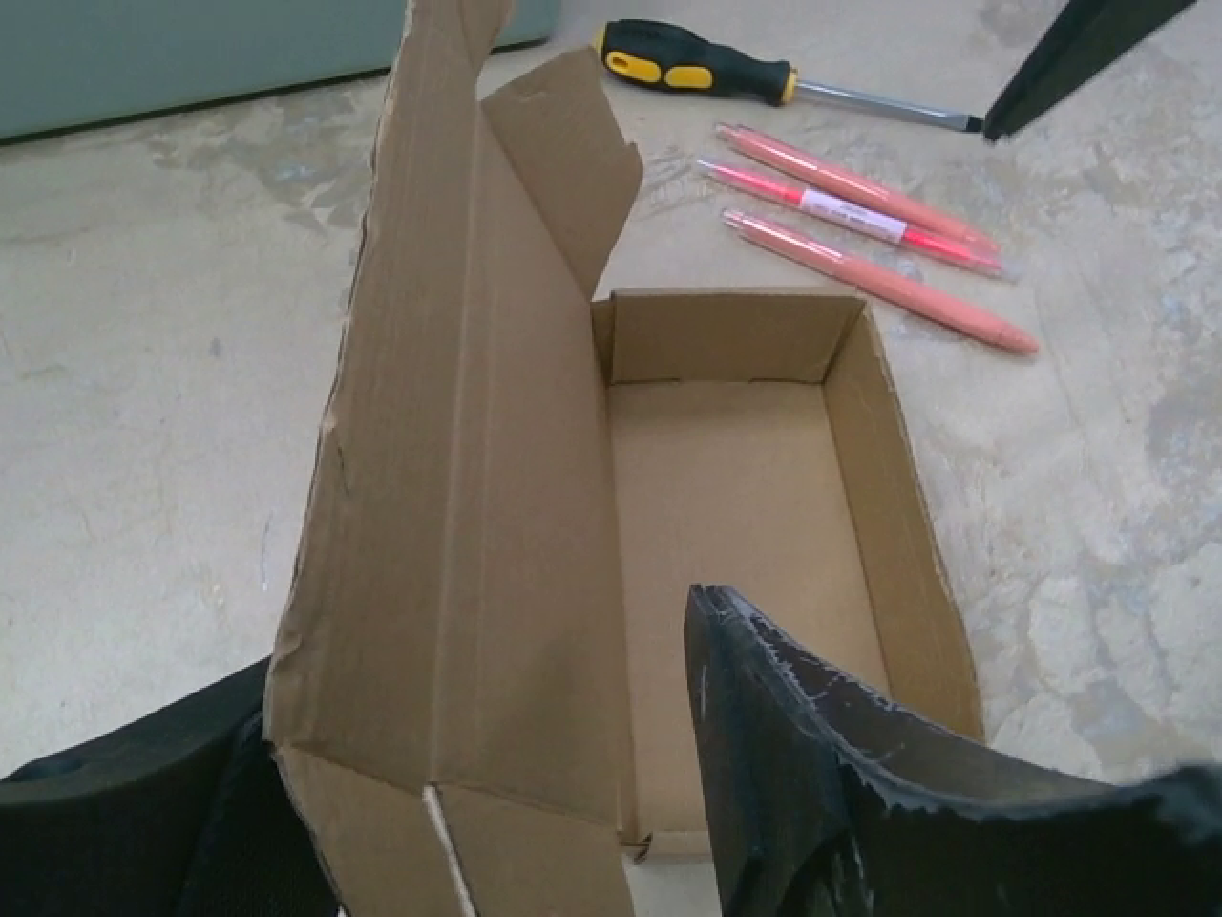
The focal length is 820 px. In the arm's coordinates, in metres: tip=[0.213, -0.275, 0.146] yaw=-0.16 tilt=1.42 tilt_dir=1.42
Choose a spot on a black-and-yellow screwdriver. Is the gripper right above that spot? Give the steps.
Black-and-yellow screwdriver: pixel (655, 56)
Where the gripper would land: (554, 651)
Error right in the picture ≈ 0.038 m
Error up in the picture ≈ 0.333 m
Picture right, in the arm's axes = (cos(yaw), sin(yaw)) = (cos(-0.16), sin(-0.16)) = (0.987, -0.159)
Picture up, in the arm's axes = (-sin(yaw), cos(yaw)) = (0.159, 0.987)
Move = error right * picture right + error up * picture up = 0.038 * (0.987, -0.159) + 0.333 * (0.159, 0.987) = (0.090, 0.323) m
Goal = tip + move = (0.213, -0.275) + (0.090, 0.323) = (0.303, 0.048) m
Distance to move = sqrt(0.090^2 + 0.323^2) = 0.335 m
Lined up (within 0.02 m)? 0.335 >= 0.02, so no
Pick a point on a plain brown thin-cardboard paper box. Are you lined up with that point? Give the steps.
Plain brown thin-cardboard paper box: pixel (464, 707)
Where the gripper would land: (554, 651)
Error right in the picture ≈ -0.011 m
Error up in the picture ≈ -0.024 m
Picture right, in the arm's axes = (cos(yaw), sin(yaw)) = (cos(-0.16), sin(-0.16)) = (0.987, -0.159)
Picture up, in the arm's axes = (-sin(yaw), cos(yaw)) = (0.159, 0.987)
Move = error right * picture right + error up * picture up = -0.011 * (0.987, -0.159) + (-0.024) * (0.159, 0.987) = (-0.015, -0.022) m
Goal = tip + move = (0.213, -0.275) + (-0.015, -0.022) = (0.198, -0.297) m
Distance to move = sqrt((-0.015)^2 + (-0.022)^2) = 0.027 m
Lined up (within 0.02 m)? 0.027 >= 0.02, so no
